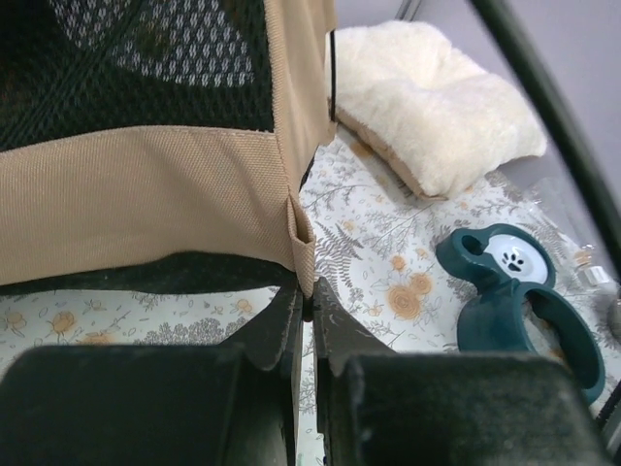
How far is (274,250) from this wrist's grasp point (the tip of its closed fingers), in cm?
2.1

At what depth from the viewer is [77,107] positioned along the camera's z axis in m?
0.15

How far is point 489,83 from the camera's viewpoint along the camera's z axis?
62.8cm

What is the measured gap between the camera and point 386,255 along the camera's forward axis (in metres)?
0.50

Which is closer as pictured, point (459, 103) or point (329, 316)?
point (329, 316)

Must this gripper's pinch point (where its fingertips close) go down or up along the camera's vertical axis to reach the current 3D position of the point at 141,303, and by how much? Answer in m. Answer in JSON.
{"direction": "down", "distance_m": 0.046}

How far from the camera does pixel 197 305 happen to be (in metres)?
0.39

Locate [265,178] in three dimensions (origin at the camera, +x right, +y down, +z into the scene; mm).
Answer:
(-18, -22, 144)

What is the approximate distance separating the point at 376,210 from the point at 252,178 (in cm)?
41.2

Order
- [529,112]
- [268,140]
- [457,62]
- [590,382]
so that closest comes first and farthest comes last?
[268,140]
[590,382]
[529,112]
[457,62]

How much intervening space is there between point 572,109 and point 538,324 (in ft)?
1.25

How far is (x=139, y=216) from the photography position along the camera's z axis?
0.537 feet

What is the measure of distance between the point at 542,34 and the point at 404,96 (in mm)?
307

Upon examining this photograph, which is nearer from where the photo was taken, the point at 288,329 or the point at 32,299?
the point at 288,329

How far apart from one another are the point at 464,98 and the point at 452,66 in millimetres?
141

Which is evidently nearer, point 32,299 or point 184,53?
point 184,53

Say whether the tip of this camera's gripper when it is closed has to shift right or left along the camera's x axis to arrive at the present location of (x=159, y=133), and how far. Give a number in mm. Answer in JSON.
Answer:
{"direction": "left", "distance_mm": 56}

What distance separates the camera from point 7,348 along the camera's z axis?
0.32 metres

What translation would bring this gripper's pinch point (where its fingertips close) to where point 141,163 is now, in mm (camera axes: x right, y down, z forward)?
(-66, -48, 0)

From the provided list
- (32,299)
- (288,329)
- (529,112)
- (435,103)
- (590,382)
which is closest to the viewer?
(288,329)

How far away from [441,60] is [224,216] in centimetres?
65.5

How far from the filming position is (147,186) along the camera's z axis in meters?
0.15

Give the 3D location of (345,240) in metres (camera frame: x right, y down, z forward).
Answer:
(0.044, 0.005, 0.492)

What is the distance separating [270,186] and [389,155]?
43.8cm

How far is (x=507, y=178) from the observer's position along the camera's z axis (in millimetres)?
689

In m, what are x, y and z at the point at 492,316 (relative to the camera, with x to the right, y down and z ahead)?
(0.206, 0.091, 0.429)

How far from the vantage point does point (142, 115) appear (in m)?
0.15
